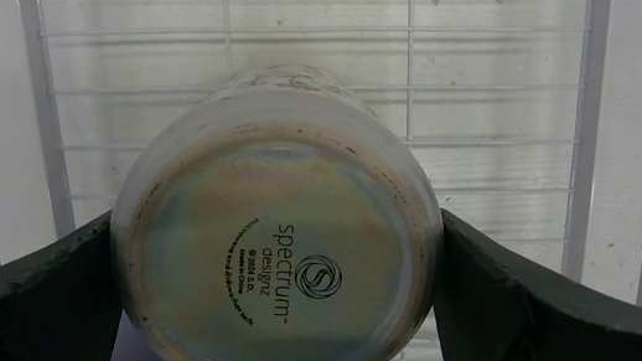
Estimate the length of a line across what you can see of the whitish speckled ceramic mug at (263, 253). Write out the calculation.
Real size ≈ 8.1 cm
Opposite edges: (148, 339), (407, 148)
Size in pixels = sqrt((407 - 148)^2 + (339 - 148)^2) = 322 px
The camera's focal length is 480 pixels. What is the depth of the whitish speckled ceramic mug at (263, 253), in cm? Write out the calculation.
Depth = focal length * real size / size in pixels = 480 * 8.1 / 322 = 12.1 cm
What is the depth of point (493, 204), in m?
0.29
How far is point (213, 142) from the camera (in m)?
0.11
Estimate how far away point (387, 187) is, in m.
0.11
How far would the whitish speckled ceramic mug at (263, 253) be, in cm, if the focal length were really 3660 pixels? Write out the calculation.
Depth = focal length * real size / size in pixels = 3660 * 8.1 / 322 = 92.1 cm
